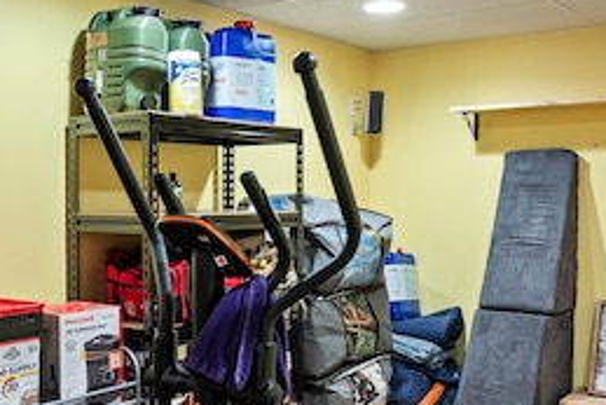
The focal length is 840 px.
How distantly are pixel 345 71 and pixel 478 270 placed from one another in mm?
1321

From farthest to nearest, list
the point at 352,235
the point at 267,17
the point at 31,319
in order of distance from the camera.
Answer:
the point at 267,17 > the point at 31,319 > the point at 352,235

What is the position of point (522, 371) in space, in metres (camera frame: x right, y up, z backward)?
(1.03, -0.79, -3.88)

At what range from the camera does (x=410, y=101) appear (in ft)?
15.7

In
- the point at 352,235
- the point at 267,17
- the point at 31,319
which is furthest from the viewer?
the point at 267,17

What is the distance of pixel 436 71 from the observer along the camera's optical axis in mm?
4701

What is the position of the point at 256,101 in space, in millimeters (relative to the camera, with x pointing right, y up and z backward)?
(-177, 386, -3268)

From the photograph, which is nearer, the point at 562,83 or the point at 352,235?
the point at 352,235

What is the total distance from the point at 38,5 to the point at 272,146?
1.37m

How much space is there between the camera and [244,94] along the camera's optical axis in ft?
10.5

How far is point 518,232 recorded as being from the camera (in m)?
4.23

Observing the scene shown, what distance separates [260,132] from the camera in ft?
11.1

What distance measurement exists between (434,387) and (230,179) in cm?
153

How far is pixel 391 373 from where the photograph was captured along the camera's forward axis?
160 inches

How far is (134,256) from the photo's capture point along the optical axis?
326 centimetres

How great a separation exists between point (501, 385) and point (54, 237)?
7.01ft

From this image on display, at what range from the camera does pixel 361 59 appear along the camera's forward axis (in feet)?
15.9

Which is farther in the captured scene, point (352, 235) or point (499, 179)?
point (499, 179)

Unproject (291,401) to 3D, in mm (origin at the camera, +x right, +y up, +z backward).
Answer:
(-47, -854, -3586)

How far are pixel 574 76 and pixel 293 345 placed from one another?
1986mm

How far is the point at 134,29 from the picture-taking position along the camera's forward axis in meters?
3.01

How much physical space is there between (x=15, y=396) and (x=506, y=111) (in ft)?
9.50
